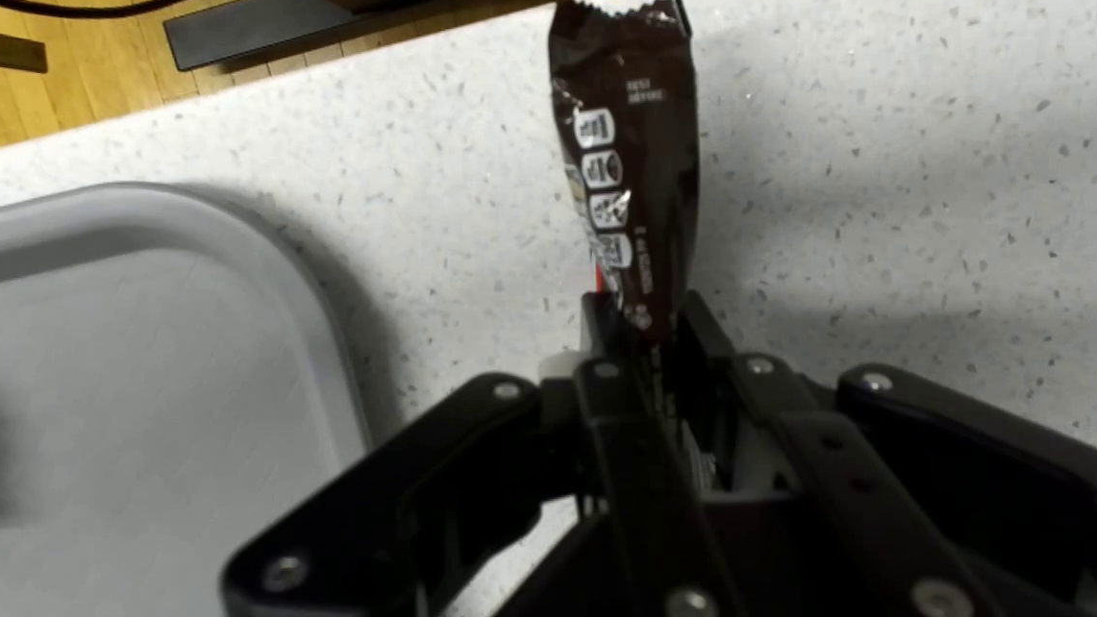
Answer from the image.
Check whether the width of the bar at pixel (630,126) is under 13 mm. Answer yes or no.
No

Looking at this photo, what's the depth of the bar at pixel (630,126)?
13.3 cm

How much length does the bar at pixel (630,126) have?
6.3 cm

